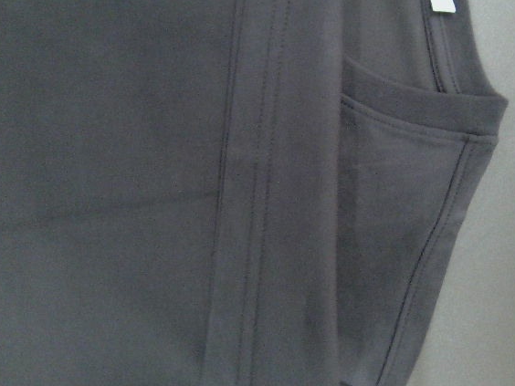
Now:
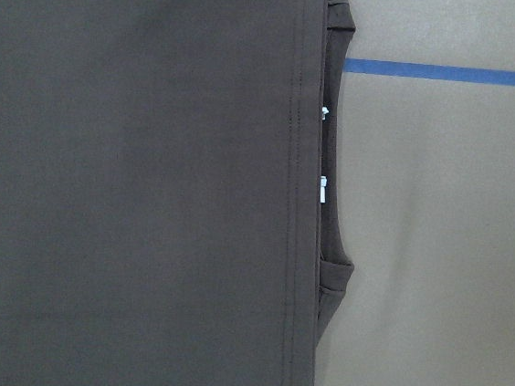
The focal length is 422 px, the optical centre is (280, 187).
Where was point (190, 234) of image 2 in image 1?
[253, 71]
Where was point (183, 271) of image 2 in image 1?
[247, 129]
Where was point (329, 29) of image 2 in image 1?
out of view
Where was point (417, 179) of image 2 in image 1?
out of view
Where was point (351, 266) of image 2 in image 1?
[501, 99]
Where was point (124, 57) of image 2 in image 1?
out of view
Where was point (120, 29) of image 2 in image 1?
out of view
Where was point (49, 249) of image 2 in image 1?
[19, 114]
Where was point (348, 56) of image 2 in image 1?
out of view
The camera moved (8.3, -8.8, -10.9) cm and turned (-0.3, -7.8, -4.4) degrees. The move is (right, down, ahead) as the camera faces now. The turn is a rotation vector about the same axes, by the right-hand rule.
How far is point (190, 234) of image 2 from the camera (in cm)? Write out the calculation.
Same point in image 1: (253, 71)
Lens distortion: small
With the camera's turn undone = (253, 71) rotated by (0.3, 7.8, 4.4) degrees = (320, 69)
Shift in y = 69 − 234 = -165 px
Pixels from centre = 69 − 187 = -118 px
Depth = (focal length × move down − pixels from centre × move ahead) ÷ shift = (422 × (-8.8) − (-118) × (-10.9)) ÷ (-165) = (-3713.6 − 1286.2) ÷ (-165) = -4999.8 ÷ (-165) = 30.3 cm
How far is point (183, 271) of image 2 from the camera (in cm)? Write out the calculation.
Same point in image 1: (247, 129)
Lens distortion: small
With the camera's turn undone = (247, 129) rotated by (0.3, 7.8, 4.4) degrees = (309, 127)
Shift in y = 127 − 271 = -144 px
Pixels from centre = 127 − 187 = -60 px
Depth = (focal length × move down − pixels from centre × move ahead) ÷ shift = (422 × (-8.8) − (-60) × (-10.9)) ÷ (-144) = (-3713.6 − 654) ÷ (-144) = -4367.6 ÷ (-144) = 30.3 cm
